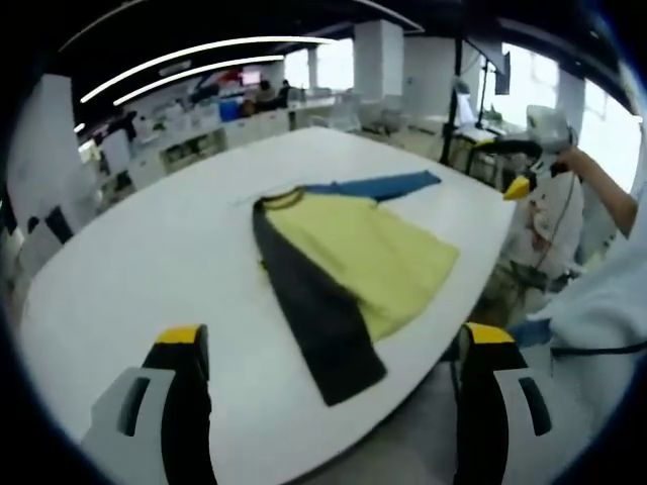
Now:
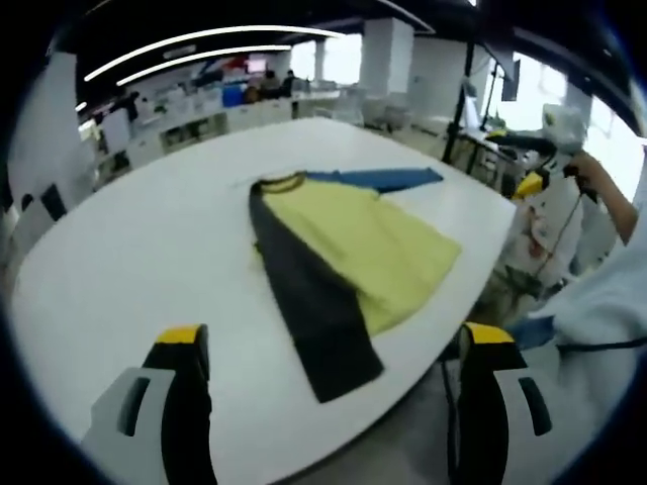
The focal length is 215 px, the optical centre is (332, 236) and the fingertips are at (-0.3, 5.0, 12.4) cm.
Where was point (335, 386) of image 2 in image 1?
[340, 390]
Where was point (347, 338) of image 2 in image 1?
[345, 350]
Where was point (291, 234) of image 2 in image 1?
[294, 249]
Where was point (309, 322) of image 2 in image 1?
[312, 334]
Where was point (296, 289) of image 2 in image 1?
[297, 302]
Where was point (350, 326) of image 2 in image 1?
[350, 336]
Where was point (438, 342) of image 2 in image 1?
[437, 345]
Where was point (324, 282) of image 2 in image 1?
[326, 294]
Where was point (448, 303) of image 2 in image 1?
[447, 306]
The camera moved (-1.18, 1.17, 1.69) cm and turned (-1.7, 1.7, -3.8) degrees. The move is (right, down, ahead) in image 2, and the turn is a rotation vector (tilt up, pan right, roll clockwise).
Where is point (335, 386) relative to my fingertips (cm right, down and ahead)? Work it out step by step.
Match in image 1: (340, 390)
Lens distortion: too large to triangulate
Depth ≈ 19.9 cm
Right of the camera ≈ 0.4 cm
Down from the camera ≈ 16.8 cm
From the fingertips = (right, down, depth) - fingertips = (0.4, 16.8, 19.9) - (-0.3, 5.0, 12.4) = (0.7, 11.8, 7.5) cm
Between the fingers? no
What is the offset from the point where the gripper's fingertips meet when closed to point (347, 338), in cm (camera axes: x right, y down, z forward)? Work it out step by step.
Match in image 1: (345, 350)
Lens distortion: too large to triangulate
Depth ≈ 24.0 cm
Right of the camera ≈ 1.8 cm
Down from the camera ≈ 12.5 cm
From the fingertips = (right, down, depth) - fingertips = (1.8, 12.5, 24.0) - (-0.3, 5.0, 12.4) = (2.1, 7.5, 11.6) cm
Between the fingers? no
